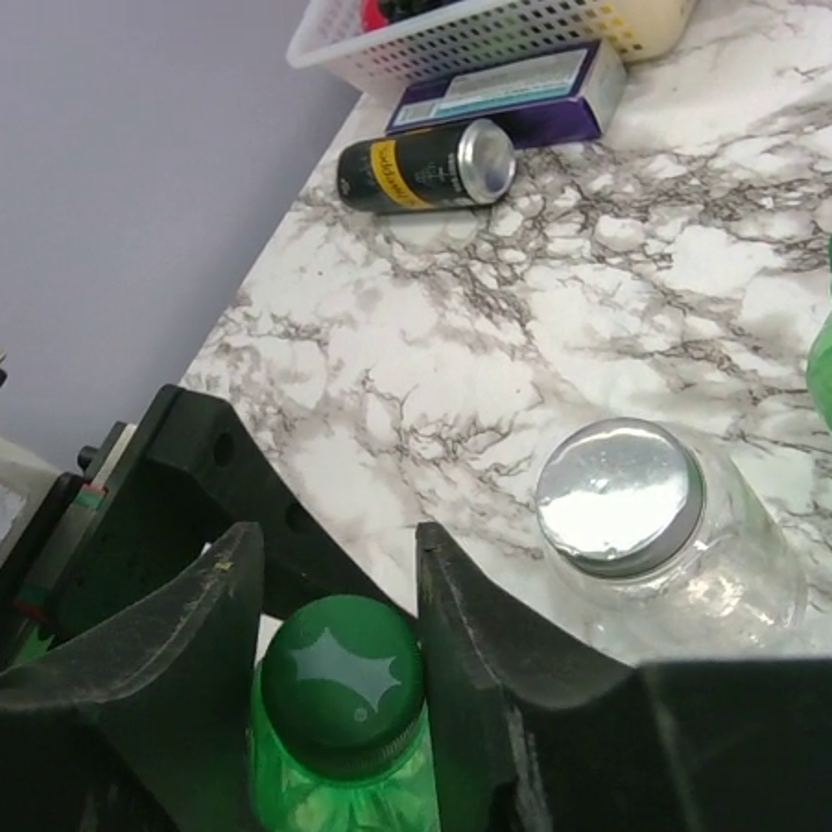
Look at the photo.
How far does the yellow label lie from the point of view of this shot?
about 21.4 inches
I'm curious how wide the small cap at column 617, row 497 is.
about 2.0 inches
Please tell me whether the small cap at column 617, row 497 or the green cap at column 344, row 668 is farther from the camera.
the small cap
